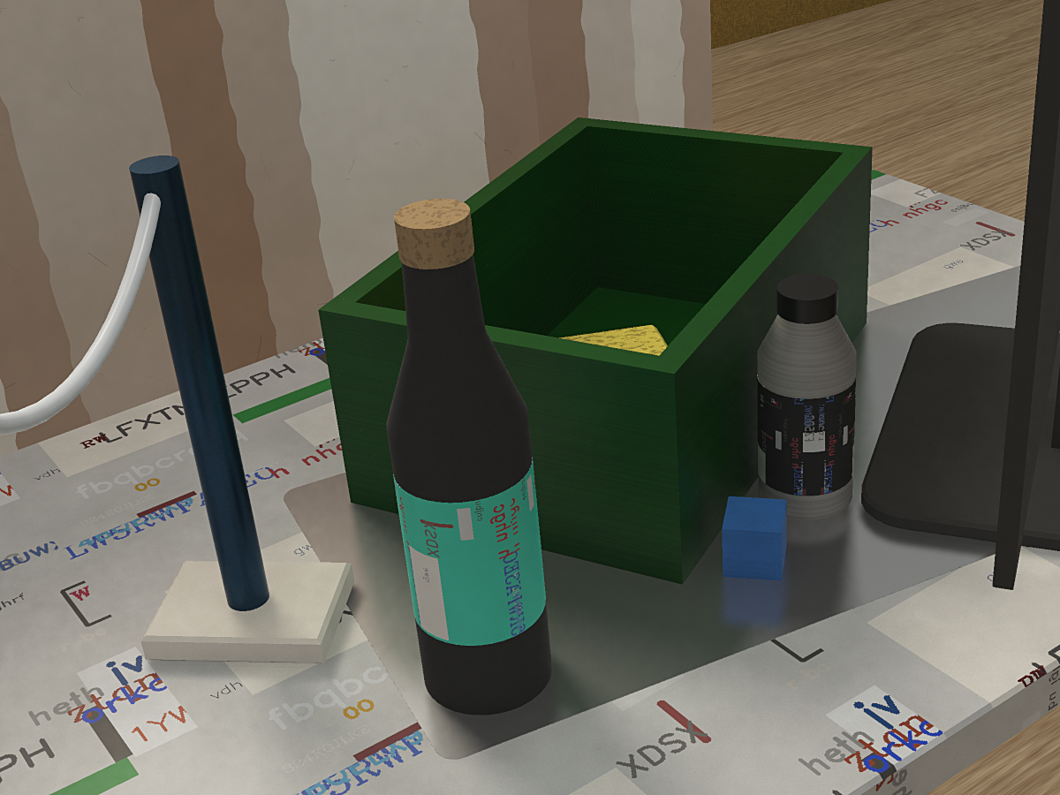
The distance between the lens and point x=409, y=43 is 115 cm.
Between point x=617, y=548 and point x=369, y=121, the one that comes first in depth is point x=617, y=548.
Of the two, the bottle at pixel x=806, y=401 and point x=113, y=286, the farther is point x=113, y=286.
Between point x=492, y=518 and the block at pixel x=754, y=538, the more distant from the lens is the block at pixel x=754, y=538.
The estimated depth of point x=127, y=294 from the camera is 60 cm.
